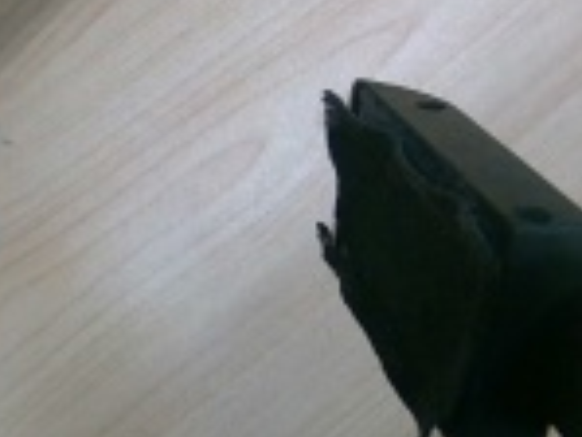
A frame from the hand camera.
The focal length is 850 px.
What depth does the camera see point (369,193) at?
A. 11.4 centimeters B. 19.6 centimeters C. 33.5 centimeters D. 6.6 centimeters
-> A
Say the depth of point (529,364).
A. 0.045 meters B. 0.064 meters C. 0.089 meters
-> C
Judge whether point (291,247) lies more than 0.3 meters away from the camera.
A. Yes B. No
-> B
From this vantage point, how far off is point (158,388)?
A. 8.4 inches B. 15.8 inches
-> A
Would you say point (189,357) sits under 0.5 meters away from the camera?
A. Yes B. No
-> A
